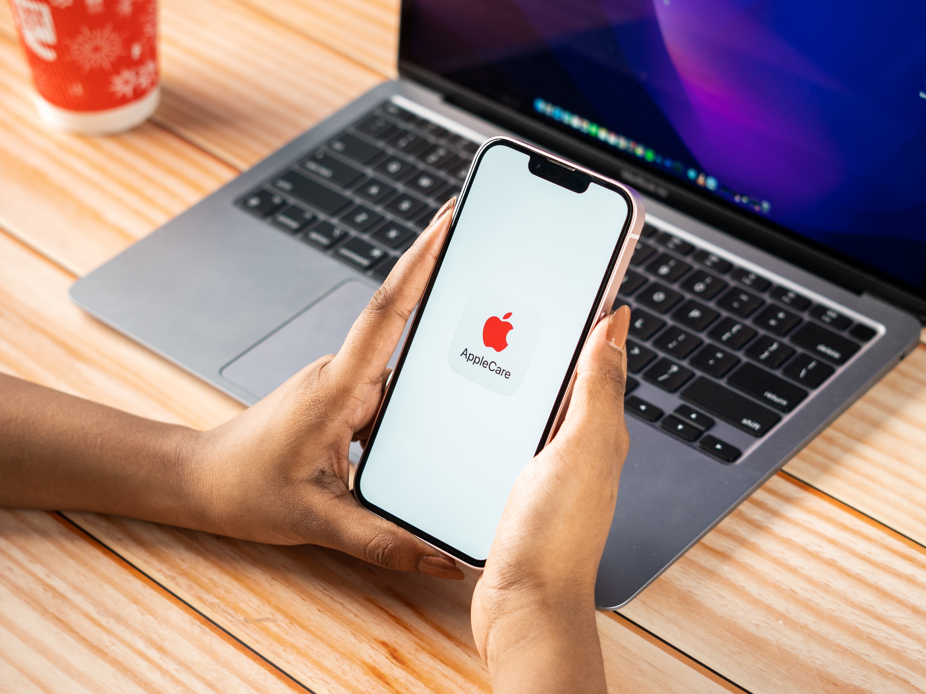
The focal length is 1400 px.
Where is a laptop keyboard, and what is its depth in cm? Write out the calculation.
Position in the image: (662, 287)
Edges: (296, 162), (824, 379)
Span in the image = sqrt((824 - 296)^2 + (379 - 162)^2) = 571 px
True span: about 25.8 cm
Distance = focal length * true span / span in the image = 1400 * 25.8 / 571 = 63.3 cm
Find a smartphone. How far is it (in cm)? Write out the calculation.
Position in the image: (494, 341)
Edges: (417, 534), (572, 164)
Span in the image = sqrt((572 - 417)^2 + (534 - 164)^2) = 401 px
True span: about 14.5 cm
Distance = focal length * true span / span in the image = 1400 * 14.5 / 401 = 50.6 cm
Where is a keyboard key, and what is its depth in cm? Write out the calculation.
Position in the image: (730, 406)
Edges: (687, 387), (773, 426)
Span in the image = sqrt((773 - 687)^2 + (426 - 387)^2) = 94 px
True span: about 3.9 cm
Distance = focal length * true span / span in the image = 1400 * 3.9 / 94 = 58.1 cm
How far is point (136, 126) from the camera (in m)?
0.73
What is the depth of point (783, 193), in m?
0.64
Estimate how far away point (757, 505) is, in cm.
56.2
